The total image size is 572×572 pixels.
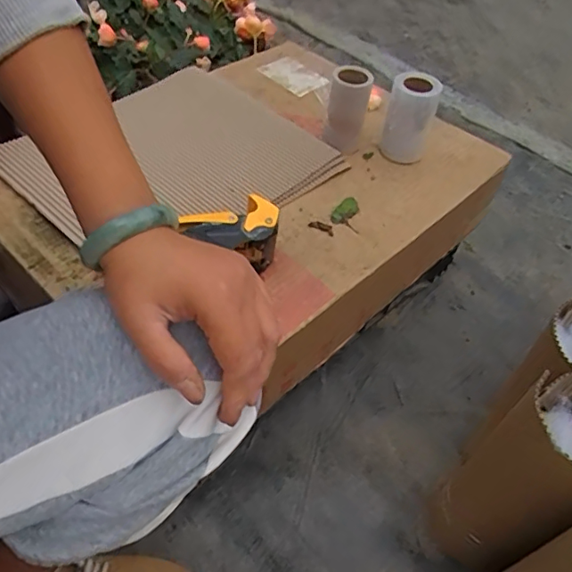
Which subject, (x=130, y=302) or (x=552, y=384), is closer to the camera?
(x=130, y=302)

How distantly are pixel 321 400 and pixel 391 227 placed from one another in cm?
26.2

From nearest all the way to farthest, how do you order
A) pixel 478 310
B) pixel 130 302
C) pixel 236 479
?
1. pixel 130 302
2. pixel 236 479
3. pixel 478 310

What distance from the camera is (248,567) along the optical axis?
1.954 ft

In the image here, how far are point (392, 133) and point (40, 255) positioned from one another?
1.463 feet

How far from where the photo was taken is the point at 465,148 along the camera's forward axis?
74.1cm

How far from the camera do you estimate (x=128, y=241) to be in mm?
285

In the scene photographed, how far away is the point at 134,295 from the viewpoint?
0.885 feet

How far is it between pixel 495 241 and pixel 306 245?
1.795 feet

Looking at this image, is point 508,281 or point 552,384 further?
point 508,281

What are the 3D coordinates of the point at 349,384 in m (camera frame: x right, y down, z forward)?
(0.091, 0.140, 0.761)

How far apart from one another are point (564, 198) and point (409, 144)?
60.1 centimetres

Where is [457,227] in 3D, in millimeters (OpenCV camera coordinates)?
(240, -82, 747)

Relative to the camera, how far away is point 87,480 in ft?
0.98

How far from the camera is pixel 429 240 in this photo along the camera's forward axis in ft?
2.43

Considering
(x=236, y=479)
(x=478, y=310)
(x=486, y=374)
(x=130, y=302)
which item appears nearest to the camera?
(x=130, y=302)

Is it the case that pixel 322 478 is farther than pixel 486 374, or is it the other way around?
pixel 486 374

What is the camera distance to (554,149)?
1224 mm

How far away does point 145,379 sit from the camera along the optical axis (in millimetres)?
289

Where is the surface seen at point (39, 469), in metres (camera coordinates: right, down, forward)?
(-0.134, 0.100, 0.293)

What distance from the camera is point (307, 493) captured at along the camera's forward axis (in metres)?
0.65

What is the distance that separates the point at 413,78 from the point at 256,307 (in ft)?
1.57
